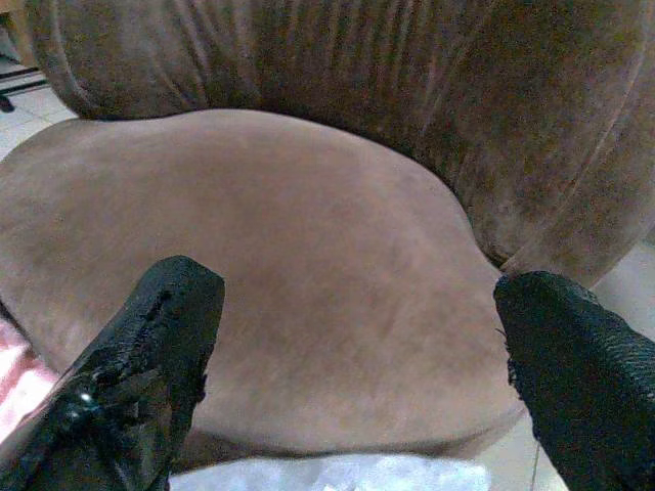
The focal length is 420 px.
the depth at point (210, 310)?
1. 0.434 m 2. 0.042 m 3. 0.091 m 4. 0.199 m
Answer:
3. 0.091 m
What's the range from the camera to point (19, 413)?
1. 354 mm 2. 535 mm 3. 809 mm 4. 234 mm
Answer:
1. 354 mm
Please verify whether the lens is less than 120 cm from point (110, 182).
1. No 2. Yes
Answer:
2. Yes
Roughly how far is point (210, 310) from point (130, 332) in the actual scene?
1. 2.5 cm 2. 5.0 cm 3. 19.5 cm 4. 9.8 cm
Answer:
1. 2.5 cm
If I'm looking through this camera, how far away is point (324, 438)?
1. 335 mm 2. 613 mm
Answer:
1. 335 mm
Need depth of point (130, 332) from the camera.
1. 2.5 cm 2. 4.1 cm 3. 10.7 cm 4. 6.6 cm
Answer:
4. 6.6 cm
